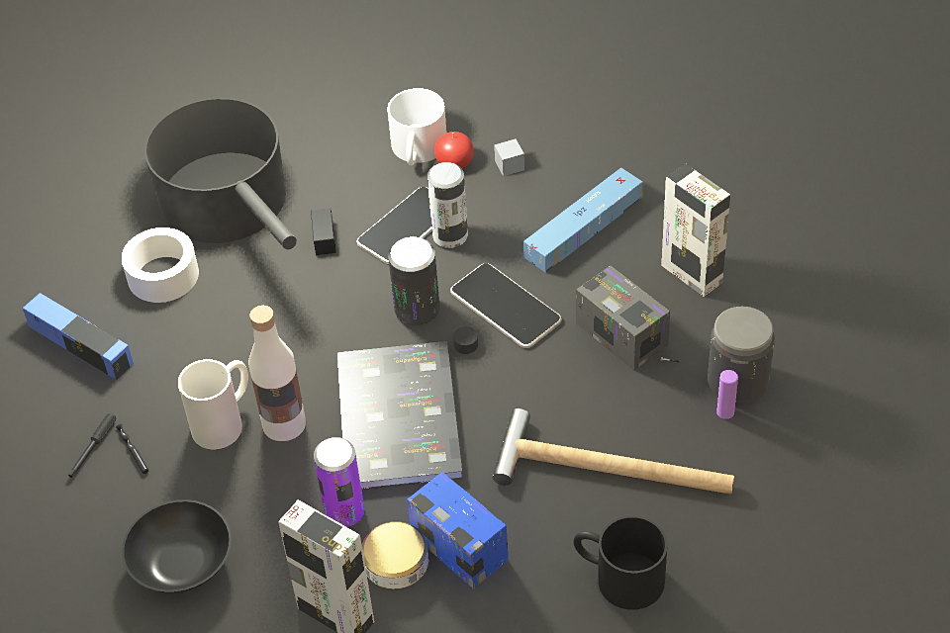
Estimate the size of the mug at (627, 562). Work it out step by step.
True span ~ 11.4 cm
Edge pixels: (612, 521), (644, 607)
Span in pixels = sqrt((644 - 612)**2 + (607 - 521)**2) = 92 px
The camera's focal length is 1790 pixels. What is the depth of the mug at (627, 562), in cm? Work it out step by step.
Distance = focal length * true span / span in pixels = 1790 * 11.4 / 92 = 221.8 cm
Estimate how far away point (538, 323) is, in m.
2.550
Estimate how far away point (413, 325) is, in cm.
256.8
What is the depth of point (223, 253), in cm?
267.8
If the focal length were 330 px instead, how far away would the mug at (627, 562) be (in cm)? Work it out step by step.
Distance = focal length * true span / span in pixels = 330 * 11.4 / 92 = 40.9 cm
